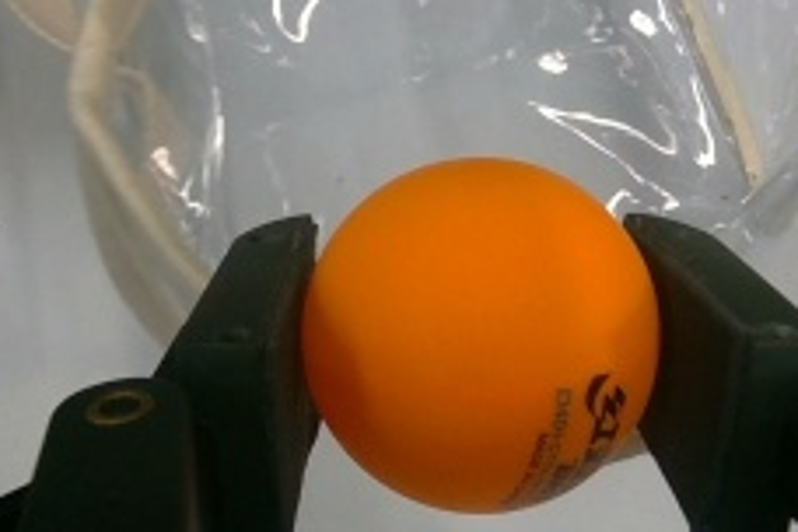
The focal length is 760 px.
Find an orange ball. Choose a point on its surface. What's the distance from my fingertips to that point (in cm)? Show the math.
Where the fingertips would meet: pixel (475, 338), depth: about 11.2 cm
Orange ball: pixel (481, 309), depth: about 8.3 cm
Forward = object depth - fingertip depth = 8.3 - 11.2 = -2.9 cm
Right of the fingertips: about -0.2 cm
Down from the fingertips: about -0.5 cm
Distance = sqrt(forward^2 + right^2 + down^2) = sqrt((-2.9)^2 + (-0.2)^2 + (-0.5)^2) = 2.9 cm
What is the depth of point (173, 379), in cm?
7.7
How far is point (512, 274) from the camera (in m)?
0.085
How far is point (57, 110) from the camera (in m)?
0.349
